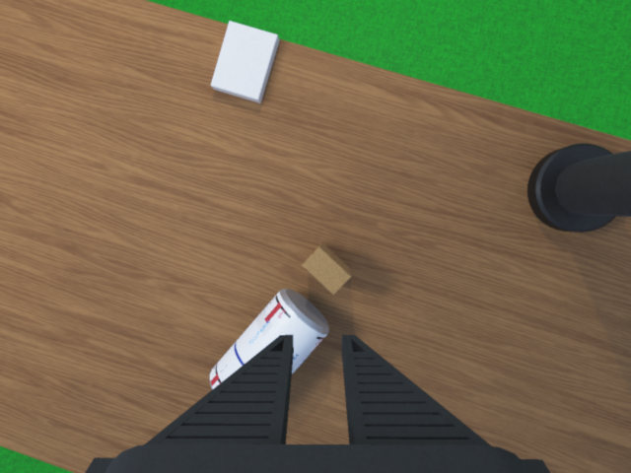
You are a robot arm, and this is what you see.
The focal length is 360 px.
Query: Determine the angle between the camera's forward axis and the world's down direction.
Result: 5°
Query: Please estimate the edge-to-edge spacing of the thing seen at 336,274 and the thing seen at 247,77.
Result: 0.169 m
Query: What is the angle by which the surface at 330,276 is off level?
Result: 0°
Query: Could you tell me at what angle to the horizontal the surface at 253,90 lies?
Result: 1°
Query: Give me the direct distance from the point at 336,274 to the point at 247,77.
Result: 0.231 m
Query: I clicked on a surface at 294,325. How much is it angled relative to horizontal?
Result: 2°
